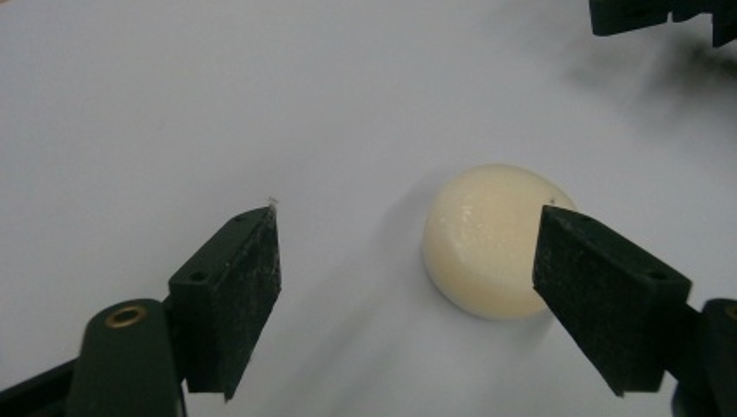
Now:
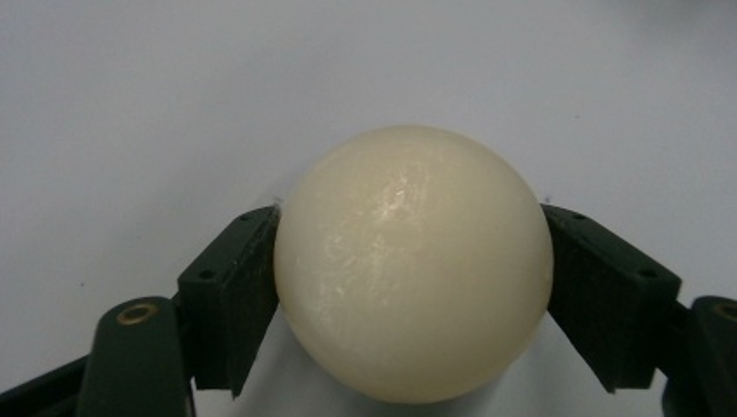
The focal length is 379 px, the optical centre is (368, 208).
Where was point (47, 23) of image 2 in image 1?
[254, 86]
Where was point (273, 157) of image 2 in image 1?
[401, 181]
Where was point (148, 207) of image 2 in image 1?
[321, 201]
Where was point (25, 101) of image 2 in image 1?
[241, 130]
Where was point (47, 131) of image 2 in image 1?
[255, 148]
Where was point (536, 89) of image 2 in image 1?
[569, 162]
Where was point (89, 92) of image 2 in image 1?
[281, 129]
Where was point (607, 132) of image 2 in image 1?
[615, 193]
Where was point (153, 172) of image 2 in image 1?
[324, 181]
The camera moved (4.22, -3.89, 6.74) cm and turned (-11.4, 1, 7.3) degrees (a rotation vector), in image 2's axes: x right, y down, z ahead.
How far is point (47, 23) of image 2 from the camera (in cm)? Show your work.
Same point in image 1: (254, 86)
Lens distortion: small
Without the rotation = (254, 86) rotated by (11.4, -1, -7.3) degrees = (215, 13)
Shift in x = 215 - 47 = 168 px
Pixels from centre = 215 - 368 = -153 px
Depth = (focal length * move right - pixels from centre * move ahead) / shift = (379 * 4.22 - (-153) * 6.74) / 168 = (1599.38 - (-1031.22)) / 168 = 2630.6 / 168 = 15.7 cm
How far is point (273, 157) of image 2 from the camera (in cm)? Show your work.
Same point in image 1: (401, 181)
Lens distortion: small
Without the rotation = (401, 181) rotated by (11.4, -1, -7.3) degrees = (387, 100)
Shift in x = 387 - 273 = 114 px
Pixels from centre = 387 - 368 = 19 px
Depth = (focal length * move right - pixels from centre * move ahead) / shift = (379 * 4.22 - 19 * 6.74) / 114 = (1599.38 - 128.06) / 114 = 1471.32 / 114 = 12.9 cm
